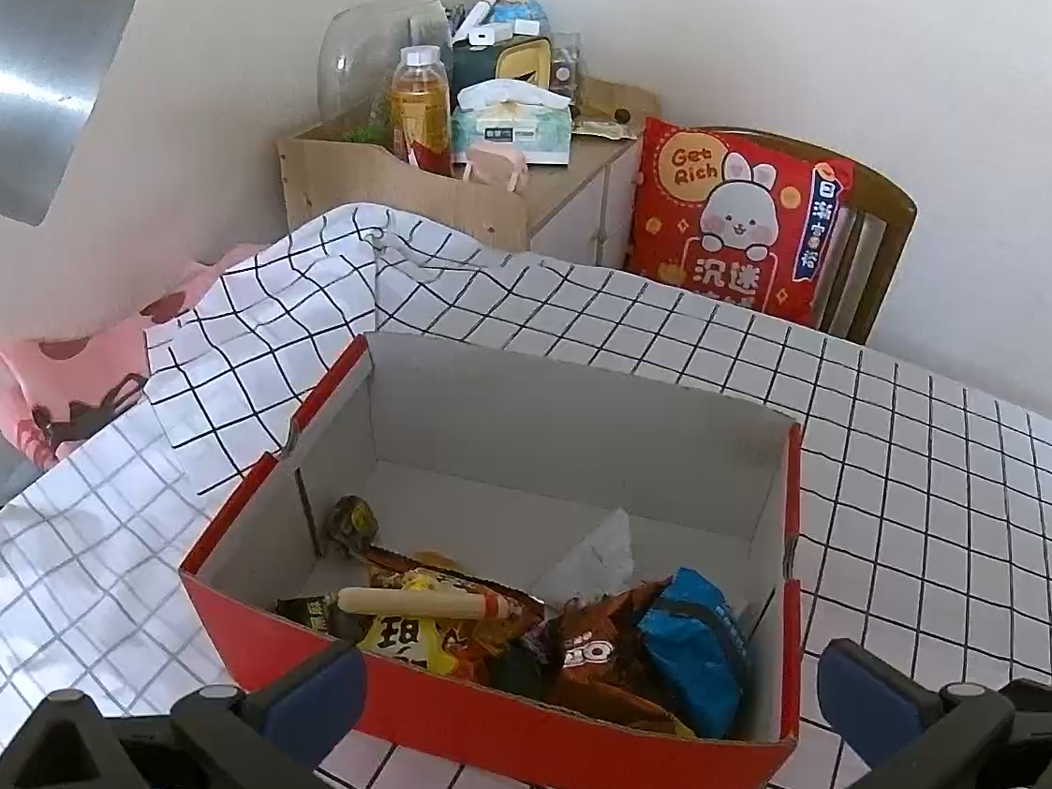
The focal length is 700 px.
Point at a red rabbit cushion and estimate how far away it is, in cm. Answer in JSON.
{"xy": [742, 210], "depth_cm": 105.0}
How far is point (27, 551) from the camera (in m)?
0.343
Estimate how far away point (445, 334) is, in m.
0.608
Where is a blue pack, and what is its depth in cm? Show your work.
Location: (695, 652)
Opposite edges: (662, 589), (741, 714)
Apparent size = √((741 - 662)² + (714 - 589)²) = 148 px
Physical size ≈ 7.3 cm
Depth = focal length × physical size / apparent size = 700 × 7.3 / 148 = 34.5 cm
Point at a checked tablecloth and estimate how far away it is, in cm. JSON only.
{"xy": [1023, 500], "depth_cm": 52.3}
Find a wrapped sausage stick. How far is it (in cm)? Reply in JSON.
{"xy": [423, 601], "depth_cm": 30.9}
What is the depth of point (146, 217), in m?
0.579
